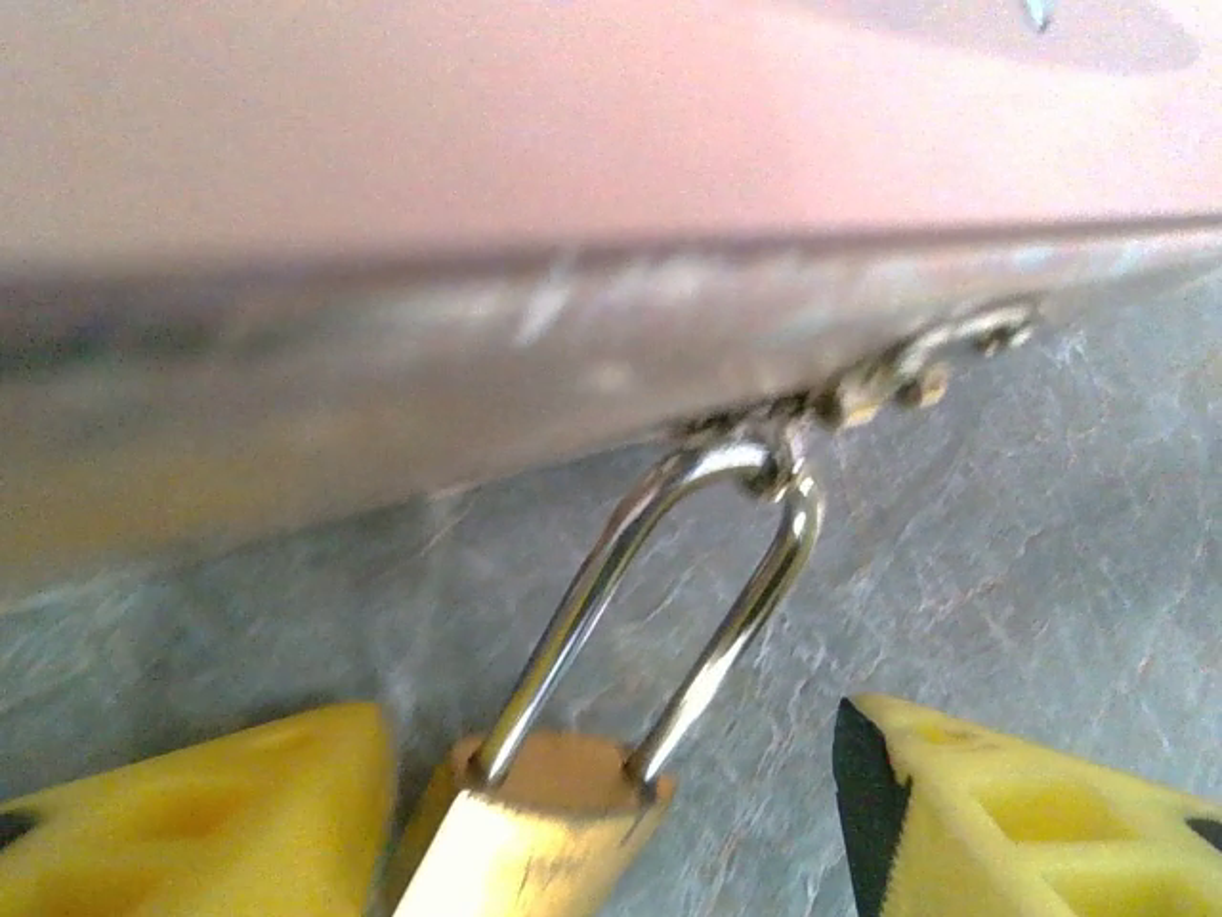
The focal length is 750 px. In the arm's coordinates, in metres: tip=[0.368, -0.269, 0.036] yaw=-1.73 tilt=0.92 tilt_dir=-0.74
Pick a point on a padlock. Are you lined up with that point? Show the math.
Padlock: pixel (545, 824)
Where the gripper would land if lowered vertically: (574, 734)
Gap right in the picture ≈ -0.010 m
Gap up in the picture ≈ -0.010 m
Picture right, in the arm's axes = (cos(yaw), sin(yaw)) = (cos(-1.73), sin(-1.73)) = (-0.159, -0.987)
Picture up, in the arm's axes = (-sin(yaw), cos(yaw)) = (0.987, -0.159)
Move = gap right × picture right + gap up × picture up = -0.010 × (-0.159, -0.987) + (-0.010) × (0.987, -0.159) = (-0.008, 0.011) m
New position = tip + move = (0.368, -0.269) + (-0.008, 0.011) = (0.360, -0.258) m
Length of the move = √((-0.008)² + 0.011²) = 0.014 m
Lined up (within 0.02 m)? 0.014 < 0.02, so yes
